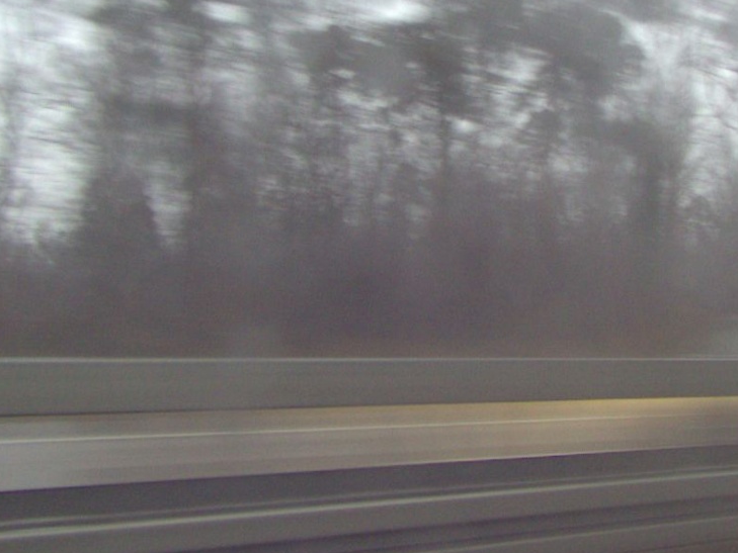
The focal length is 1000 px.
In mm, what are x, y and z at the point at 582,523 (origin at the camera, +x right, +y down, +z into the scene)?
(900, 996, 4109)

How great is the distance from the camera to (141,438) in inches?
143

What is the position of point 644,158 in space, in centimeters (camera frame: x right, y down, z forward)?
(1063, -436, 3809)

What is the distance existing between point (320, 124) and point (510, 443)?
49.4 meters

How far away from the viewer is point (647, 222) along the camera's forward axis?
68.8 meters

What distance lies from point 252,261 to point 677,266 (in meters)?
20.4

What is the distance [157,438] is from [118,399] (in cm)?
21

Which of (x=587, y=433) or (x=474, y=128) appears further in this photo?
(x=474, y=128)

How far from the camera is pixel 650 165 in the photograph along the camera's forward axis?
126 ft

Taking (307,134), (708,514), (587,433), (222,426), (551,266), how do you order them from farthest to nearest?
1. (307,134)
2. (551,266)
3. (587,433)
4. (708,514)
5. (222,426)

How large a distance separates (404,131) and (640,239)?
120ft

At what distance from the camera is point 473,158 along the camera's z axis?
4543 cm

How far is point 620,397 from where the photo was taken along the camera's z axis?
15.4 feet

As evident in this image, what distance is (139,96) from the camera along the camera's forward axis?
108 ft

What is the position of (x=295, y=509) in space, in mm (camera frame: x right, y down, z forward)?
(-261, 794, 3516)

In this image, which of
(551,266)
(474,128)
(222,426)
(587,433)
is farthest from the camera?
(474,128)

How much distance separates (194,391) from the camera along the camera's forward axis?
355 cm

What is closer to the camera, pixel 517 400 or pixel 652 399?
pixel 517 400

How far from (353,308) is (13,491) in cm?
3222

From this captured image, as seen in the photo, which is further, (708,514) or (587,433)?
(587,433)

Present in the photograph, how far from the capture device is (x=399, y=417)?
3.96 metres

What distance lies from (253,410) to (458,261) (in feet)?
139

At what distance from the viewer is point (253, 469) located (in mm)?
4339
